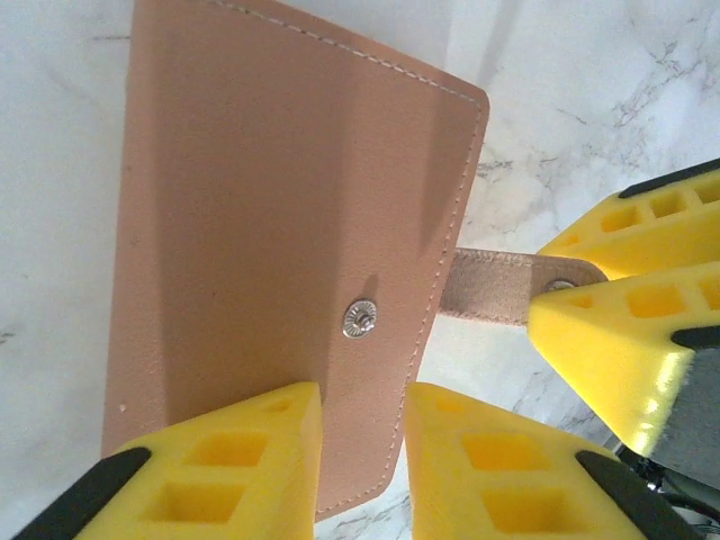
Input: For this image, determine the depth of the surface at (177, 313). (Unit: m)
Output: 0.072
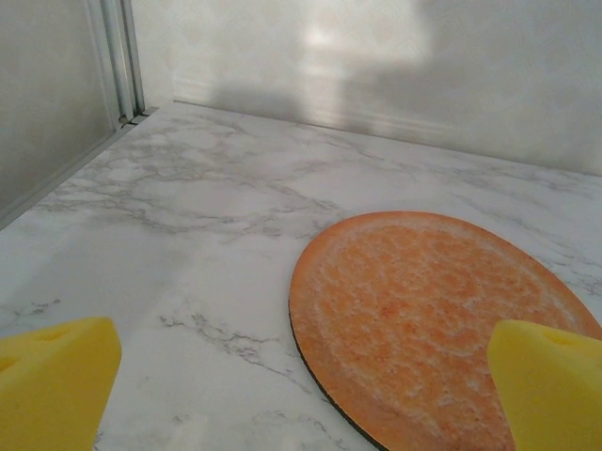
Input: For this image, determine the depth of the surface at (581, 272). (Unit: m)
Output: 0.305
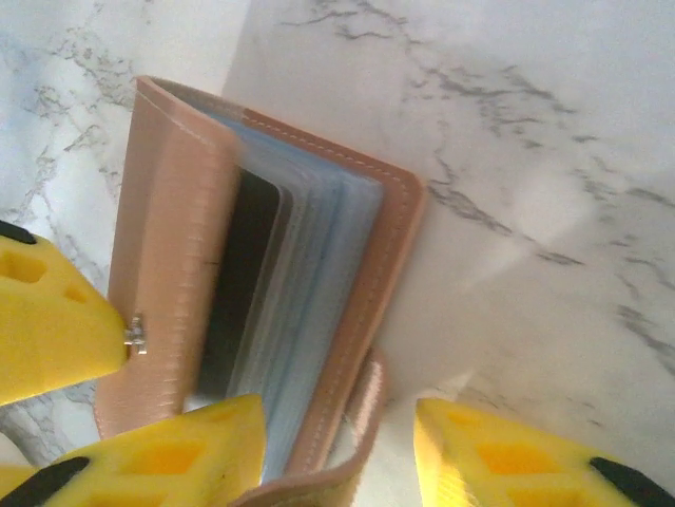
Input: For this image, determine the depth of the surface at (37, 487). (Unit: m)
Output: 0.057
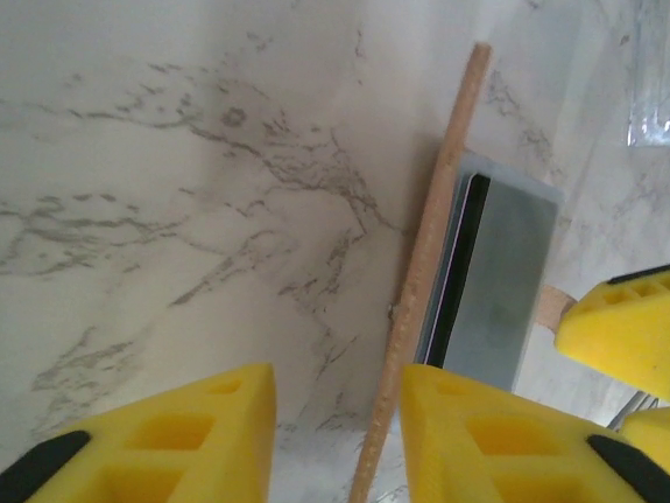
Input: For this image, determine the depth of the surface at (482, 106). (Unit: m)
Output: 0.163
